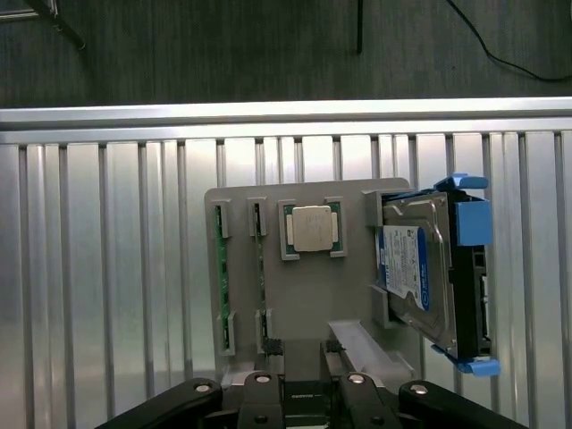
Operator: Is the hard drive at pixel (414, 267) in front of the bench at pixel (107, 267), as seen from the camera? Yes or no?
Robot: yes
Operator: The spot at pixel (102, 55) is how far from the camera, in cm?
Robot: 119.9
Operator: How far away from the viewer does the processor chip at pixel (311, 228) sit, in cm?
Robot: 34.0
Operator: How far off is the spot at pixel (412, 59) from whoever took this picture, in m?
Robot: 1.265
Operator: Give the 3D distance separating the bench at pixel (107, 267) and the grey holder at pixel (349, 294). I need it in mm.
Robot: 245
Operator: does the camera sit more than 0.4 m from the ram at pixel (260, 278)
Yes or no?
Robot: no
